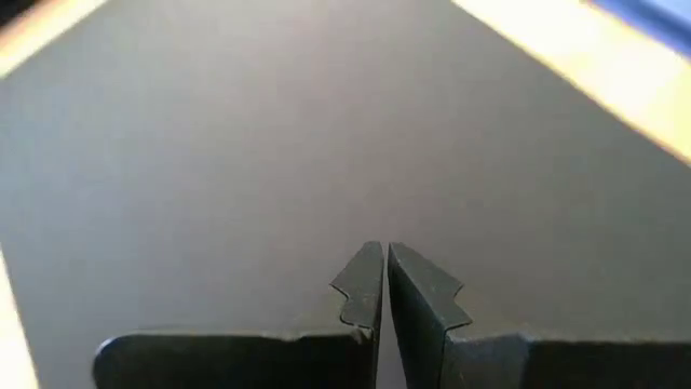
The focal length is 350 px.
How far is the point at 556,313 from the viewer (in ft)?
0.379

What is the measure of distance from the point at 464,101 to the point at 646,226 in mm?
79

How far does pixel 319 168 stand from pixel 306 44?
6.8 centimetres

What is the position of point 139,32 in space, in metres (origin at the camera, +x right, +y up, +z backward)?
(-0.120, 0.095, -0.200)

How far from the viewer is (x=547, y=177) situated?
0.130 metres

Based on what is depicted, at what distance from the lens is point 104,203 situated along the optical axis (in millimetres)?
165

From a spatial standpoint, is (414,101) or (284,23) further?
(284,23)

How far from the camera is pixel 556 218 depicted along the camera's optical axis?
0.125 meters

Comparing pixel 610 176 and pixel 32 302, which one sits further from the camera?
pixel 32 302

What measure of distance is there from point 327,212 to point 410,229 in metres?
0.034

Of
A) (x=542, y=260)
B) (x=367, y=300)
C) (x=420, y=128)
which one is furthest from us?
(x=420, y=128)

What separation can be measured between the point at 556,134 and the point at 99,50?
243 millimetres

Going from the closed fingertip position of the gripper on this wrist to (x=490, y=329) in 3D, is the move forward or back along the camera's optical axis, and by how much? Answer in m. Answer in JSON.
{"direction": "back", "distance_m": 0.052}

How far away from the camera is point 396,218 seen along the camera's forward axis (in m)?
0.136

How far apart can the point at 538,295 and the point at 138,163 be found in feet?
0.594

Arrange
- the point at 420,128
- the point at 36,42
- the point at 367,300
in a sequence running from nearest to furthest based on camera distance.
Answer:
the point at 367,300
the point at 420,128
the point at 36,42

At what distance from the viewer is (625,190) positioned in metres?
0.123

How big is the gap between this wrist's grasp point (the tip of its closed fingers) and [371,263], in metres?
0.023

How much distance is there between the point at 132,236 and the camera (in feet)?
0.512

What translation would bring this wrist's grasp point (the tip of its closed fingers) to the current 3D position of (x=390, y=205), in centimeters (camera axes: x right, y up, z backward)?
(0.6, 1.6, -2.9)

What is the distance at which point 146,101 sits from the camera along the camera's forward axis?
0.595ft

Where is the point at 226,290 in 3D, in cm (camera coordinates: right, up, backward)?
(-4.9, -3.7, -13.9)

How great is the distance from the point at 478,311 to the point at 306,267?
0.083 meters

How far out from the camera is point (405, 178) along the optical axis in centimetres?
14.1

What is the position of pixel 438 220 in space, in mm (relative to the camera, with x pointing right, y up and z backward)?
(34, -9, -133)

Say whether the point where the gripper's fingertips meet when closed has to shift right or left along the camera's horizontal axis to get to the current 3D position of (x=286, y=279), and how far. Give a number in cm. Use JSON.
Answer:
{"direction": "left", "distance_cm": 3.4}

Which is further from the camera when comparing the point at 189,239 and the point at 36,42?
the point at 36,42
